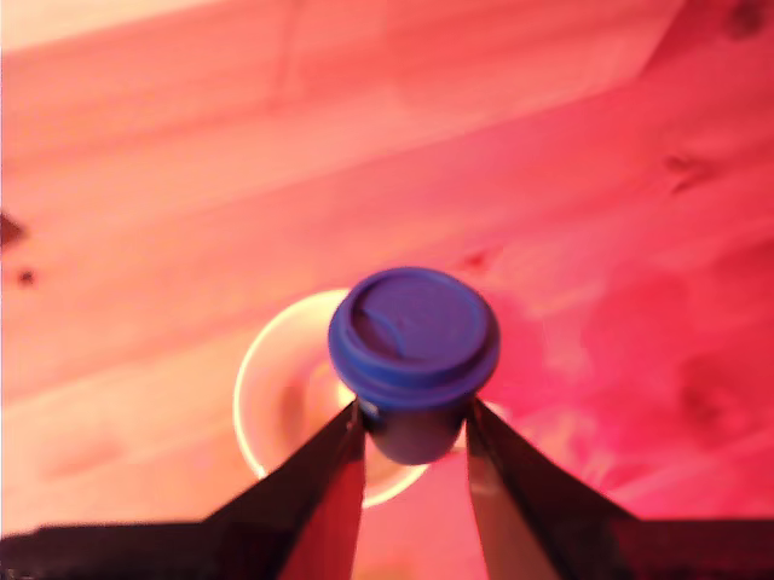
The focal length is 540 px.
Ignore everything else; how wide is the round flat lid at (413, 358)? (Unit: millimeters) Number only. 30
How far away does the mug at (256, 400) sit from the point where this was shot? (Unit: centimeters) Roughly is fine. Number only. 21
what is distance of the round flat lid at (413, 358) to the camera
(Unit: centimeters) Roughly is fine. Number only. 9
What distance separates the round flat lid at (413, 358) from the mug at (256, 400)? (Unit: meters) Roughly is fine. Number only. 0.14
